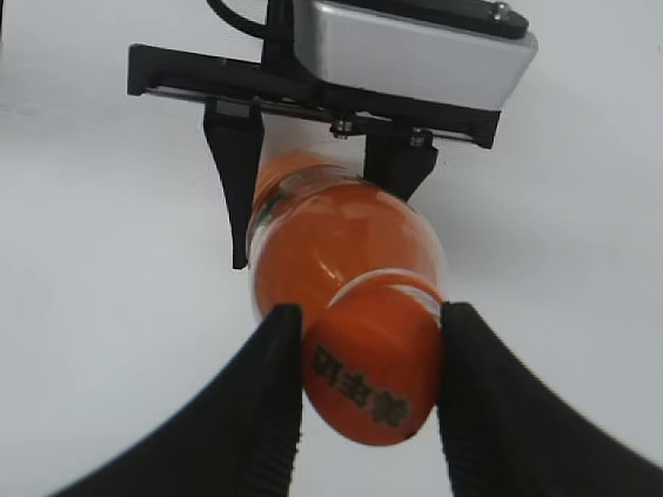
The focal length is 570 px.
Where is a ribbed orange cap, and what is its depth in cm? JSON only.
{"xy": [369, 378], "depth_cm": 10.3}
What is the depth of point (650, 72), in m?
0.389
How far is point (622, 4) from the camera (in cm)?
37.8
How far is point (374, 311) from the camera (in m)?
0.106
